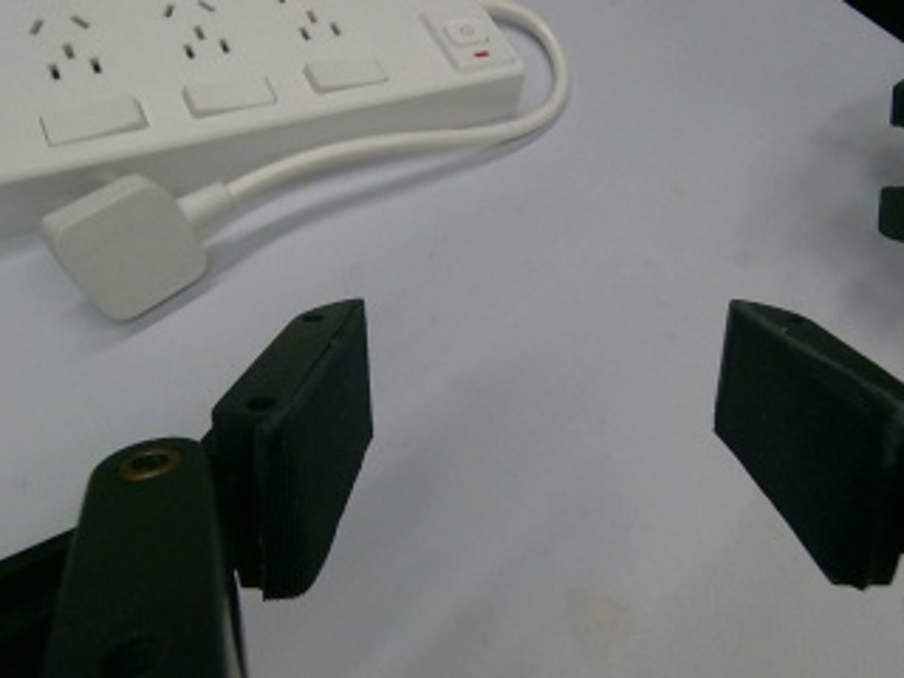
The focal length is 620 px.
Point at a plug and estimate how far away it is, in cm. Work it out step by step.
Location: (120, 235)
Edges: (94, 192), (162, 299)
Apparent span = sqrt((162 - 94)**2 + (299 - 192)**2) = 127 px
Real span ~ 3.6 cm
Distance from the camera = focal length * real span / apparent span = 620 * 3.6 / 127 = 17.6 cm
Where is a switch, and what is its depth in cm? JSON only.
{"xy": [111, 117], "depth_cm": 20.2}
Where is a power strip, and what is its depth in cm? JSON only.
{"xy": [74, 91], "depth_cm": 20.6}
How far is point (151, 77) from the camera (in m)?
0.21
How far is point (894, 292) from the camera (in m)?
0.29
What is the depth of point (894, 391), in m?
0.07
